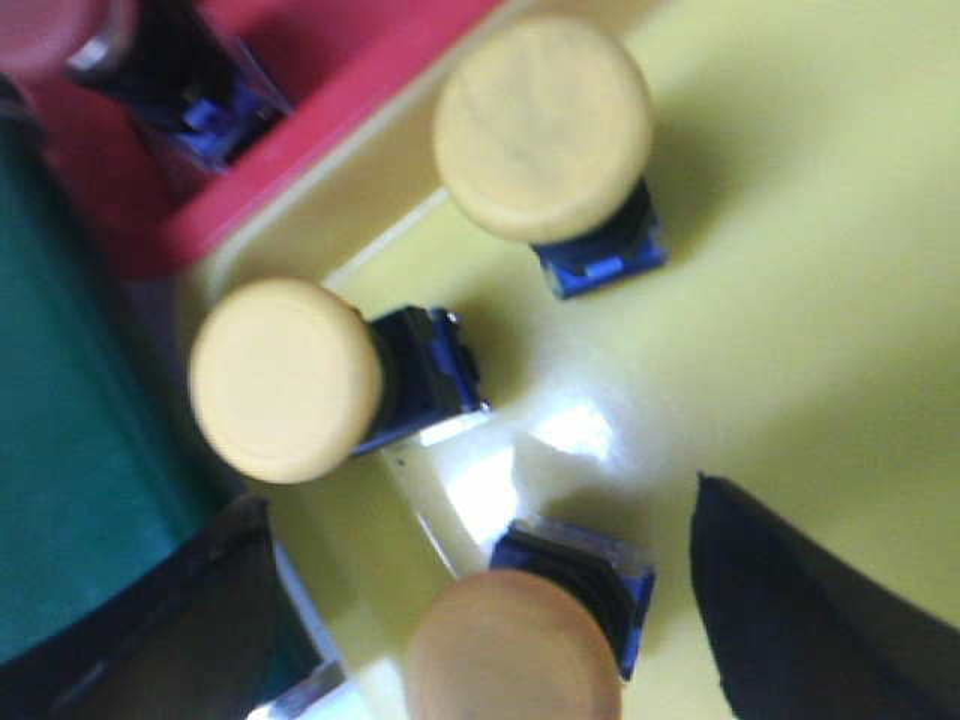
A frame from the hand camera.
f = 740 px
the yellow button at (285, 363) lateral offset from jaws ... left: 3.9 centimeters
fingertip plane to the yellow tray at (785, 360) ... 7.6 centimeters
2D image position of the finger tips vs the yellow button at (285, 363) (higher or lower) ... lower
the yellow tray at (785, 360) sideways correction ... right: 7.4 centimeters
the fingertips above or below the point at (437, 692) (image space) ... above
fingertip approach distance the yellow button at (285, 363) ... 3.0 centimeters
